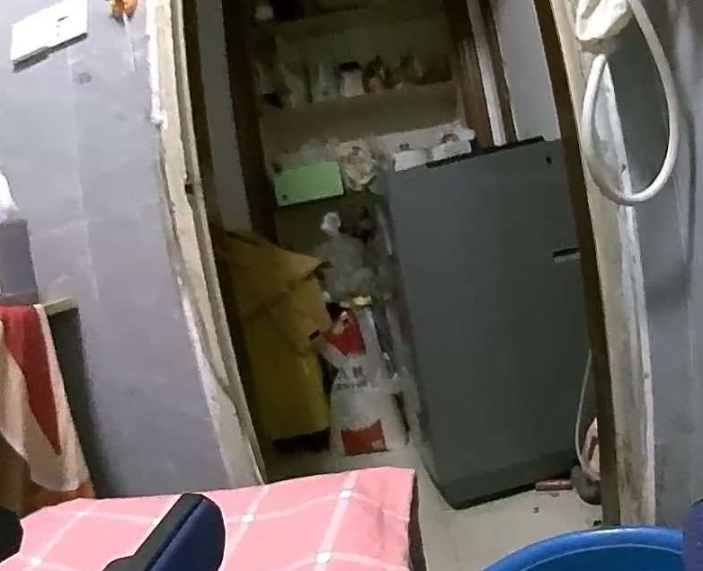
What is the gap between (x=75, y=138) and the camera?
0.868 metres

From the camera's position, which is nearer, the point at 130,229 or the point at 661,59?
the point at 661,59

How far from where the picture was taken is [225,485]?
3.036 ft

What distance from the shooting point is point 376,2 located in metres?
2.041

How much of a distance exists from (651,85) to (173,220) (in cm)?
83.3

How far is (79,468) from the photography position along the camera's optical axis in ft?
2.482

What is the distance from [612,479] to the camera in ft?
3.202

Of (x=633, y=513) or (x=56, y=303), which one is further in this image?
(x=633, y=513)

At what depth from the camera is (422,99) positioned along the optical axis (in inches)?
82.86

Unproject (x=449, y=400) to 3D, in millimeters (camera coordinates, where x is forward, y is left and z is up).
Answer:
(1262, -226, -269)

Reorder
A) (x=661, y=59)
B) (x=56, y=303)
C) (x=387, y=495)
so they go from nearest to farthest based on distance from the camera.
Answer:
(x=387, y=495) → (x=661, y=59) → (x=56, y=303)

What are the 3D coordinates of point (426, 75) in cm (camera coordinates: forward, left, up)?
(207.9, -27.3, 84.2)

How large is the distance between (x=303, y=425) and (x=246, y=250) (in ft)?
2.053

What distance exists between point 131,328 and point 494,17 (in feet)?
5.349

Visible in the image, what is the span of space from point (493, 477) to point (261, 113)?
1.592 m

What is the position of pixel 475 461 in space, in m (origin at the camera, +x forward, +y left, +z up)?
(1.283, -0.297, -0.432)

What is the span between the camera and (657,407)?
879mm

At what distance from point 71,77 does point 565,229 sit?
3.657ft

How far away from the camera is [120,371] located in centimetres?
90.2

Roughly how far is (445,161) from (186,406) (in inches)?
29.76

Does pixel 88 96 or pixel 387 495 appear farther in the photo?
pixel 88 96

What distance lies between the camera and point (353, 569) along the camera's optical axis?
358 mm

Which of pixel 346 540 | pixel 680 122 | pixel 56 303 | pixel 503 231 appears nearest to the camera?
pixel 346 540
